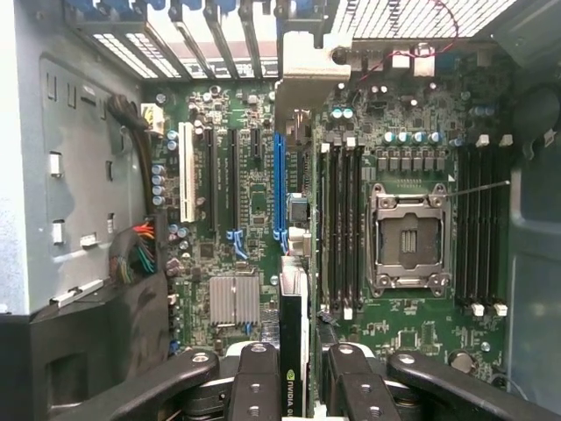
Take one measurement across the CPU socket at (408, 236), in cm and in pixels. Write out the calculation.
Actual size: about 8.3 cm
Endpoints: (408, 195), (408, 288)
Size in the image = 288 - 195 = 93 px
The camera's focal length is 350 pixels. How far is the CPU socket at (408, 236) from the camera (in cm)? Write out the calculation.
Depth = focal length * actual size / size in the image = 350 * 8.3 / 93 = 31.2 cm
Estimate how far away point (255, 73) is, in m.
0.29
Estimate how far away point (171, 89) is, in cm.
30.6
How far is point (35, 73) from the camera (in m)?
0.18
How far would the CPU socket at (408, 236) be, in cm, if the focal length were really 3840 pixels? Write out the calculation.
Depth = focal length * actual size / size in the image = 3840 * 8.3 / 93 = 342.7 cm
